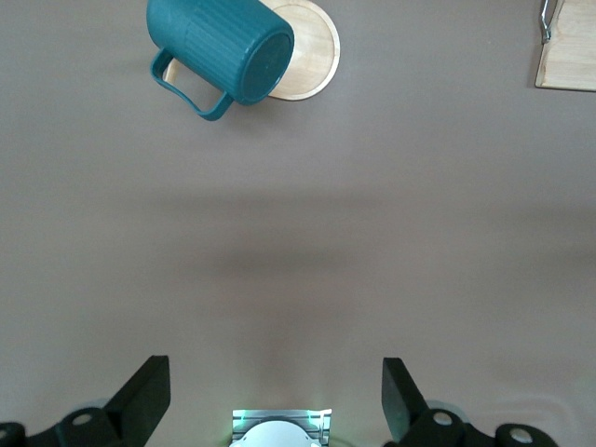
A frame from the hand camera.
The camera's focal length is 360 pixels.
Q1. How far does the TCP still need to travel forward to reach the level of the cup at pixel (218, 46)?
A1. 13.5 cm

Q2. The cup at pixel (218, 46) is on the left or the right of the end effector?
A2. left

